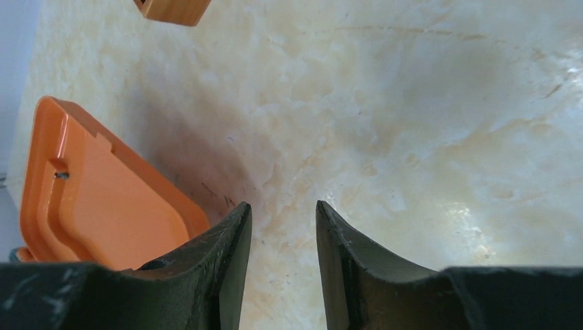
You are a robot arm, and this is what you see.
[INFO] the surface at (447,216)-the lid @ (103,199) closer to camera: surface at (447,216)
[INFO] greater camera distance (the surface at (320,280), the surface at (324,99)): surface at (320,280)
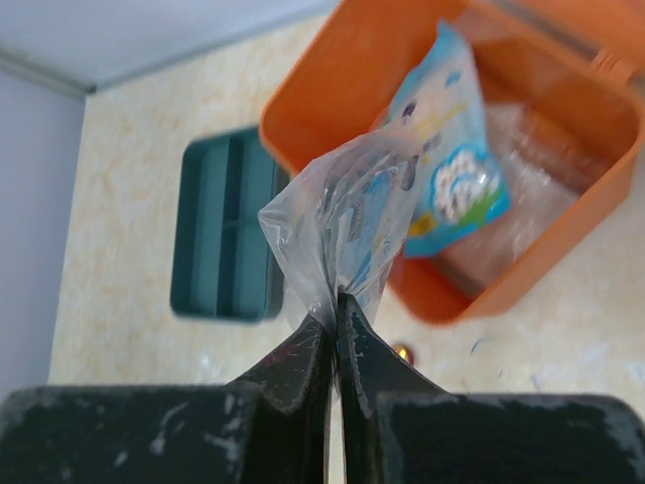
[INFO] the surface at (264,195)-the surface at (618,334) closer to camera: surface at (618,334)
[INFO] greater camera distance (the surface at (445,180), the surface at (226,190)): surface at (226,190)
